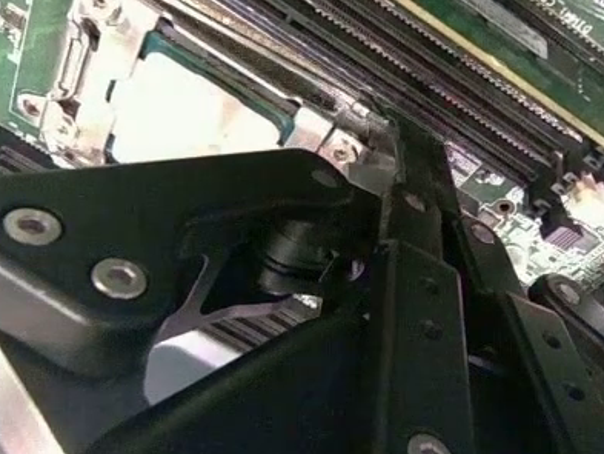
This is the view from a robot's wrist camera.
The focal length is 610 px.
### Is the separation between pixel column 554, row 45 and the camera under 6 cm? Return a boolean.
False

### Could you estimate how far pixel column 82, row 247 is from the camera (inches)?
The depth of pixel column 82, row 247 is 3.0 in.

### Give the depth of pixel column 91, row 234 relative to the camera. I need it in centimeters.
Along the camera's viewing axis, pixel column 91, row 234 is 7.8 cm out.

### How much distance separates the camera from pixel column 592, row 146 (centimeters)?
From where the picture was taken, pixel column 592, row 146 is about 12.6 cm away.

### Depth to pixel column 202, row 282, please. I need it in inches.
Seen from the camera, pixel column 202, row 282 lies at a depth of 3.9 in.

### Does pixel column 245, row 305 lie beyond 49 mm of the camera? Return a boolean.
True

